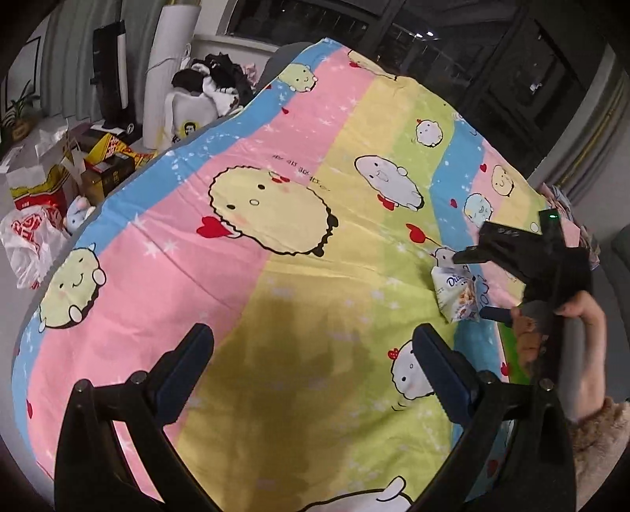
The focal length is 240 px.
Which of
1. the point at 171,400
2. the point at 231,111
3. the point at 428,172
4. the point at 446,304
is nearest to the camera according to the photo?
the point at 171,400

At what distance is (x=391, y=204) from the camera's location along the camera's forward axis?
38.1cm

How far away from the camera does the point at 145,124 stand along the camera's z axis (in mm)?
709

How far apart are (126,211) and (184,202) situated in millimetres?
60

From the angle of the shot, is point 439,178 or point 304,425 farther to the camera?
point 439,178

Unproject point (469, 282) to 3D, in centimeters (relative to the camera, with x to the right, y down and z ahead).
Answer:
(18.5, 2.9, 24.9)

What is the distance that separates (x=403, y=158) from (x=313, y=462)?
21.74 inches

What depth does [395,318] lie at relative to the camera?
238 millimetres

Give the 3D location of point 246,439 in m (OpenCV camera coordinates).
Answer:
(-0.045, 0.118, 0.120)

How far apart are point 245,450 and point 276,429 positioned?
2.7 centimetres

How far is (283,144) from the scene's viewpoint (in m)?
0.356

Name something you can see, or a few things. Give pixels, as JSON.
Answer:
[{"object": "dark window", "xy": [473, 59]}]

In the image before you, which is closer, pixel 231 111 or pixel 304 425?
pixel 304 425

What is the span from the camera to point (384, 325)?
8.93 inches

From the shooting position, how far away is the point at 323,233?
271 mm

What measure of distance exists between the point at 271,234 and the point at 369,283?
0.376 feet

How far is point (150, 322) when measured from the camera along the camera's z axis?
133 mm

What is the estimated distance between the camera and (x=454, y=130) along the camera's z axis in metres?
0.477
